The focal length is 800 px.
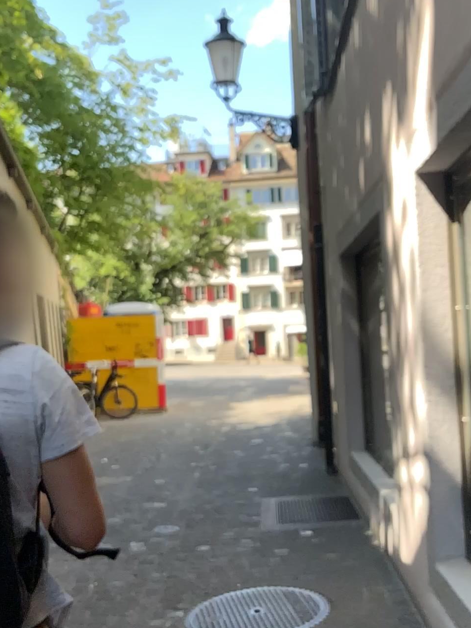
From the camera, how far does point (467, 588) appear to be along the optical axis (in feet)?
9.74

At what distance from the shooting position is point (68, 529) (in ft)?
4.52

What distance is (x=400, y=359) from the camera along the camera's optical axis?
3843 millimetres

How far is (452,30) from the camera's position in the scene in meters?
2.60

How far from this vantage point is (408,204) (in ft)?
11.8

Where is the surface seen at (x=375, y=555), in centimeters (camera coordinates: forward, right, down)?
(487, 86, 150)

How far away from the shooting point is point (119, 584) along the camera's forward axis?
4.66 meters

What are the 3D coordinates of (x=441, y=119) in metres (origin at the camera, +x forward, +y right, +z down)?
(2.79, 0.73, -0.69)

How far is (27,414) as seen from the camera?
4.45 ft

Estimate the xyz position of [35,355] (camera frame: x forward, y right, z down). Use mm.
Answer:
(1436, -354, 75)

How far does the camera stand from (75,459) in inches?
55.7

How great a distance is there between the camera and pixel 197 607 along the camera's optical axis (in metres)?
4.11
